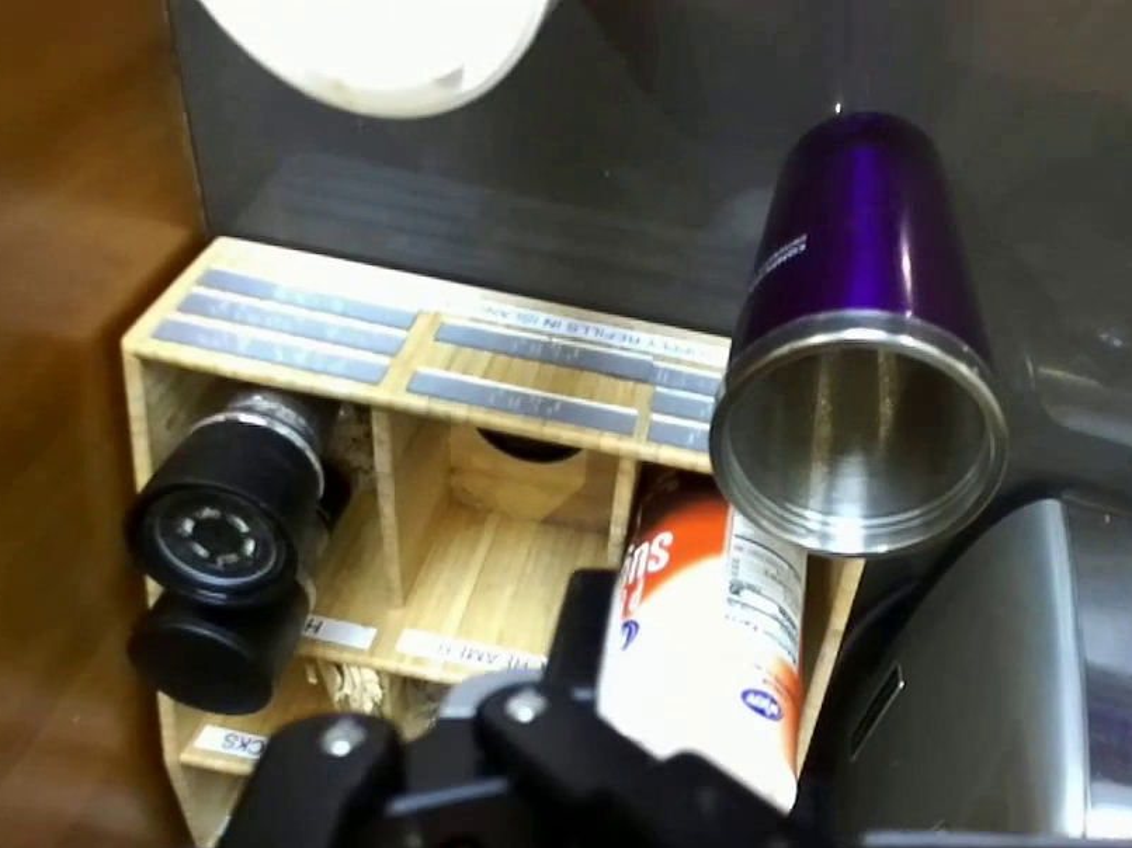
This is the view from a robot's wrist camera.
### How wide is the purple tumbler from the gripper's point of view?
It's about 7.4 centimetres across.

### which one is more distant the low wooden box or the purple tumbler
The low wooden box is the farther one.

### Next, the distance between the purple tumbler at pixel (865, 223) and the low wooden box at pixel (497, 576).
I get 26.8 centimetres.

